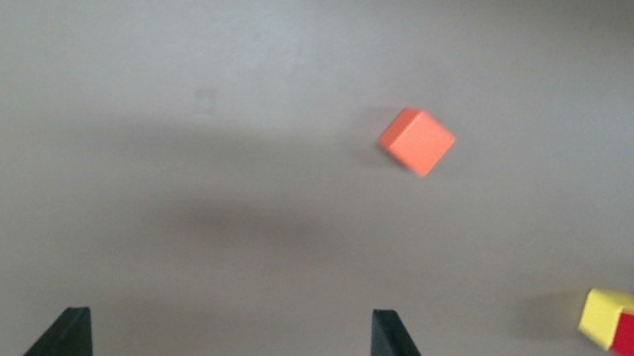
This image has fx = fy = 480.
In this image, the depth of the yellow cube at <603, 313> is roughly 54.3 cm.
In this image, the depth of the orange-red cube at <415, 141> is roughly 49.1 cm.
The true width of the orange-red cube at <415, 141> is 6.5 cm.
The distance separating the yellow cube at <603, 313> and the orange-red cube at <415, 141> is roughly 31.1 cm.
